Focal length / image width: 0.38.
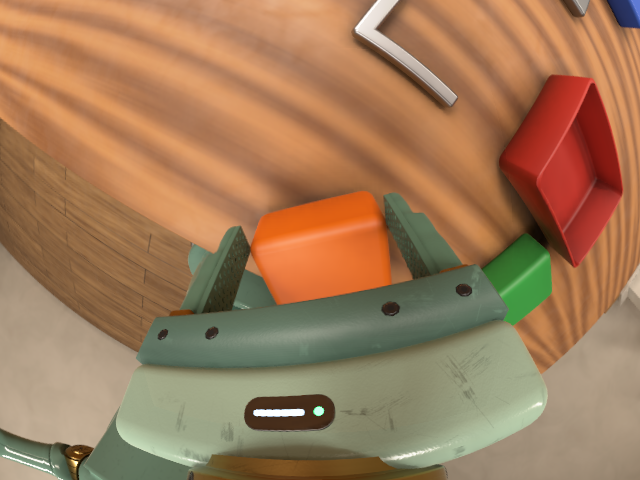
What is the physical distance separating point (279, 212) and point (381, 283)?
0.090m

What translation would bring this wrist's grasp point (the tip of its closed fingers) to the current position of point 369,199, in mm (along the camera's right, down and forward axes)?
(38, -17, 11)

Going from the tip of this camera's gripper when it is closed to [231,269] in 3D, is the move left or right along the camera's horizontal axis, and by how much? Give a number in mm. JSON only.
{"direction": "left", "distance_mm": 44}

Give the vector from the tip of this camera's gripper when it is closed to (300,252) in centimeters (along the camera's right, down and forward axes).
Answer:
(-0.8, 1.8, -0.2)

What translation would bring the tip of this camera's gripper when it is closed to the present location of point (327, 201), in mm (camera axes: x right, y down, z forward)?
(10, -17, 22)

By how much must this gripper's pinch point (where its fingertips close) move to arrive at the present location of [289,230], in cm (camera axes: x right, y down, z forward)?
(-1.5, 0.5, 0.1)

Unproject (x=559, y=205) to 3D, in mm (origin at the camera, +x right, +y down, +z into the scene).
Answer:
(287, -41, 192)

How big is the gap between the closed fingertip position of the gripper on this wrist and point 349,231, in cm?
2.4

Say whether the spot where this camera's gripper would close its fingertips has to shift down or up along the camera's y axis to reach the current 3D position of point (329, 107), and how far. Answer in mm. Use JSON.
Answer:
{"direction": "up", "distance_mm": 83}

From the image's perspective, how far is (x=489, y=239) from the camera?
218 mm

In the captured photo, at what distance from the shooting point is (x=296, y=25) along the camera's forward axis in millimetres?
123

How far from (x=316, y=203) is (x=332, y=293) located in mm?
66

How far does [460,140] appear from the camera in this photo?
0.167m

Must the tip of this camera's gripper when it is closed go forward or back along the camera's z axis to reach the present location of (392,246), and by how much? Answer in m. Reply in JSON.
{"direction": "forward", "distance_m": 0.065}

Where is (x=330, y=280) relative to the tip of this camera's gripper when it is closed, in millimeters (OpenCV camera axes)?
(11, 38, 12)

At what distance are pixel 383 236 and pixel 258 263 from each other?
0.081m

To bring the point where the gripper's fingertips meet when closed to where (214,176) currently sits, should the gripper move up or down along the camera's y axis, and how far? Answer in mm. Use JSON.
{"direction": "up", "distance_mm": 40}

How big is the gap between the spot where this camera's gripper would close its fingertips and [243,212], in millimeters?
75

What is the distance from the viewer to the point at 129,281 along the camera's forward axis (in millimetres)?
1266

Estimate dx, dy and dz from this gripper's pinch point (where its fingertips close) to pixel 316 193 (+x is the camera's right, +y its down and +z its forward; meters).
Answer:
(0.002, -0.026, 0.038)
